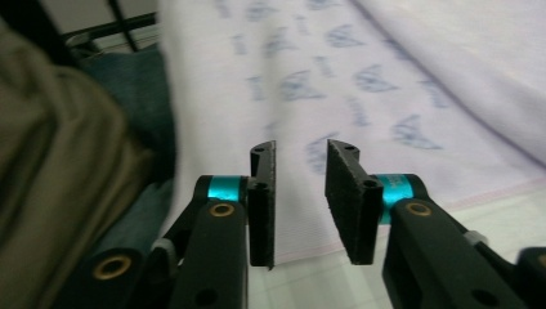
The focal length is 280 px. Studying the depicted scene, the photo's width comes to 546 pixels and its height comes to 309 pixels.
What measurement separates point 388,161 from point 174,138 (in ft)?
0.896

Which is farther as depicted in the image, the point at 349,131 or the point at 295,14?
the point at 295,14

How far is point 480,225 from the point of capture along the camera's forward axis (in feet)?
0.482

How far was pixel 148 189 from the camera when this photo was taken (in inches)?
11.76

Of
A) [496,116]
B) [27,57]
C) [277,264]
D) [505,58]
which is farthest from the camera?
[27,57]

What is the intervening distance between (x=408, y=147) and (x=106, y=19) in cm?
157.9

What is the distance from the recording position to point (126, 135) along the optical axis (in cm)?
31.6

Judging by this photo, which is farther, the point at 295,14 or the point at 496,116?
the point at 295,14

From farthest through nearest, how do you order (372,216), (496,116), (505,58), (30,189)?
(30,189) → (505,58) → (496,116) → (372,216)

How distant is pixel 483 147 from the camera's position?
169 millimetres

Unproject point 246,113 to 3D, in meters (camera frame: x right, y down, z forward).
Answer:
(-0.018, -0.029, 0.199)

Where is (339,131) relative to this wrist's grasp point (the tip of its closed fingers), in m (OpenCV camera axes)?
(0.035, -0.021, 0.070)

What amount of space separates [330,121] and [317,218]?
0.220 feet

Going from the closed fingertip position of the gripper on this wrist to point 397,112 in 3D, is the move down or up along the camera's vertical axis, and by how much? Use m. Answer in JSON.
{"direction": "up", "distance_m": 0.034}

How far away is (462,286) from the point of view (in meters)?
0.048

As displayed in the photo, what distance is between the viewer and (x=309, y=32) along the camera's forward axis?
0.776 feet

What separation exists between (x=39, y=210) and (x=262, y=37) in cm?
23.4

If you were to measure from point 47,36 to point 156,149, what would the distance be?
0.273 metres

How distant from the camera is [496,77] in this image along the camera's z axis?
19.3 centimetres

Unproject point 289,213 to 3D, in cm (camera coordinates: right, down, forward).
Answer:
(0.9, 3.3, 15.9)

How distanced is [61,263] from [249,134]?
0.646ft

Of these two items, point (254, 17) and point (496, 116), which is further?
point (254, 17)

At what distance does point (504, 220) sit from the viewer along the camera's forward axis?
147mm

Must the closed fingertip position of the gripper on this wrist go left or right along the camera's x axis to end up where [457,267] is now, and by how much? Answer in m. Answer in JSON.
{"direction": "right", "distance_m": 0.026}

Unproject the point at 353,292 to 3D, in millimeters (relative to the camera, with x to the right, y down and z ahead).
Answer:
(39, 68, 135)

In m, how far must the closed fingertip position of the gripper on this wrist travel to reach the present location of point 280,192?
0.056

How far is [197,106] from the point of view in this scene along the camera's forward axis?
0.683 ft
